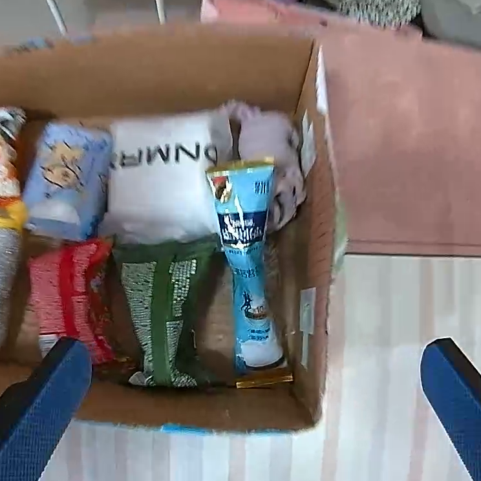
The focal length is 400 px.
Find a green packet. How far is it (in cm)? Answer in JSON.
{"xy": [163, 304], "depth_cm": 25.0}
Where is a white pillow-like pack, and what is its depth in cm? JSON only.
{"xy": [160, 176], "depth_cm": 27.0}
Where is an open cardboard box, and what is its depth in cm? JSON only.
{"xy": [322, 202], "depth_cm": 23.7}
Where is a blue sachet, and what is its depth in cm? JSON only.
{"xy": [251, 267], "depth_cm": 25.2}
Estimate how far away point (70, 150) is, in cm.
30.4
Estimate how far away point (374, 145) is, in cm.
34.4
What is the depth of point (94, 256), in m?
0.280
